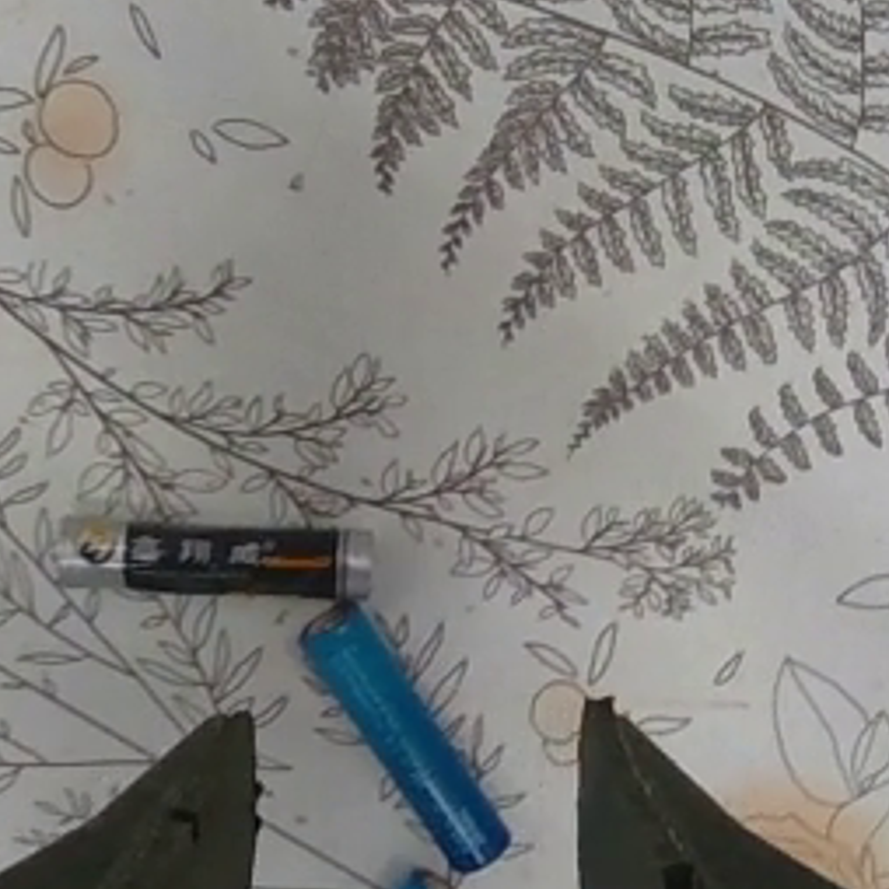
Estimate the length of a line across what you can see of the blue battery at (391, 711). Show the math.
Actual size: about 4.5 cm
Edges: (322, 613), (496, 859)
Size in pixels = sqrt((496 - 322)^2 + (859 - 613)^2) = 301 px
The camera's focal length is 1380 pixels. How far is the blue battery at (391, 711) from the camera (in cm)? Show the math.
Distance from the camera = focal length * actual size / size in pixels = 1380 * 4.5 / 301 = 20.6 cm
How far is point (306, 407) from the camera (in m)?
0.188
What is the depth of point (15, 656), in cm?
19.6
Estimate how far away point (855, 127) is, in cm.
18.1
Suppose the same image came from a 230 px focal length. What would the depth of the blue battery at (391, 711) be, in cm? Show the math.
Distance from the camera = focal length * actual size / size in pixels = 230 * 4.5 / 301 = 3.4 cm
